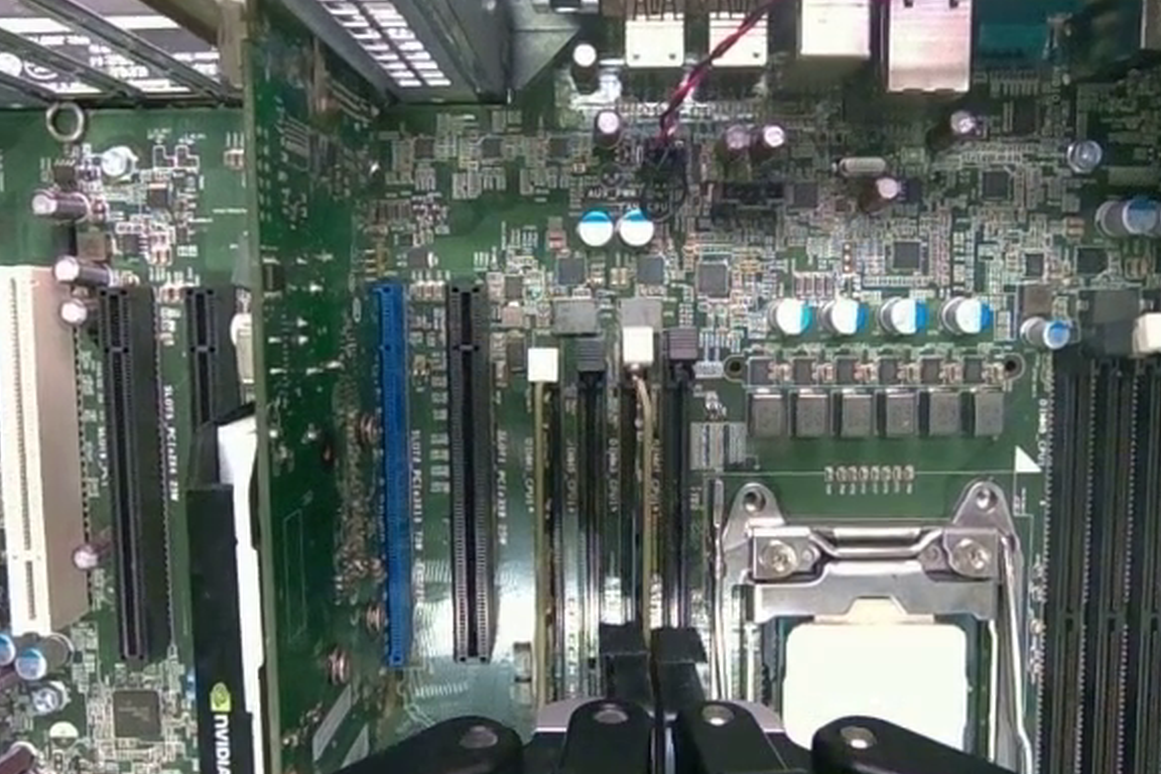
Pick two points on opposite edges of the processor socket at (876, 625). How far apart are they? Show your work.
Physical size ≈ 7.3 cm
Edge pixels: (716, 624), (1022, 627)
Apparent size = √((1022 − 716)² + (627 − 624)²) = 306 px
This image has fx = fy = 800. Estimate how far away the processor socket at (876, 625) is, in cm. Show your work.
Distance = focal length × physical size / apparent size = 800 × 7.3 / 306 = 19.1 cm
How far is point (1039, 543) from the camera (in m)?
0.194
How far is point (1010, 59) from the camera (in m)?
0.185
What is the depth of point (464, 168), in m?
0.190
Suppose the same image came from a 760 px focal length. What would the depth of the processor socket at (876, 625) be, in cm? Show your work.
Distance = focal length × physical size / apparent size = 760 × 7.3 / 306 = 18.1 cm
